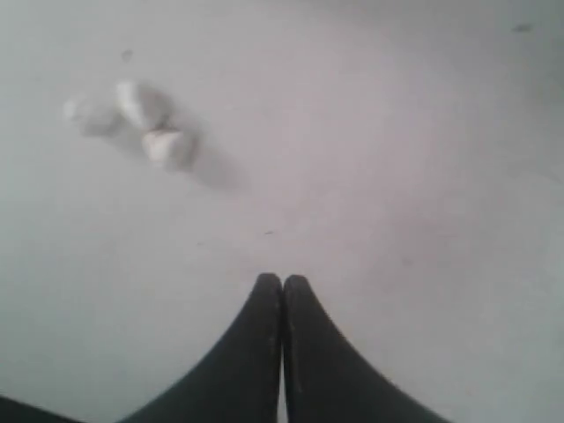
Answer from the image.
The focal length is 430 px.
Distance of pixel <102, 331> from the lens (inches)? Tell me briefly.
Seen from the camera, pixel <102, 331> lies at a depth of 9.7 inches.
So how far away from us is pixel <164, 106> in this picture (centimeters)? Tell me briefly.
The z-distance from the camera to pixel <164, 106> is 22.6 centimeters.
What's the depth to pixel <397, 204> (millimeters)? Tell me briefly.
The estimated depth of pixel <397, 204> from the camera is 250 millimeters.
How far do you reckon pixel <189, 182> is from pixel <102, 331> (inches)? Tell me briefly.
Straight-line distance, pixel <189, 182> to pixel <102, 331>: 3.9 inches.
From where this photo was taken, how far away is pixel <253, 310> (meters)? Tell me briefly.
From the lens, pixel <253, 310> is about 0.095 meters away.
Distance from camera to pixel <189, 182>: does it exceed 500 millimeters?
Nope
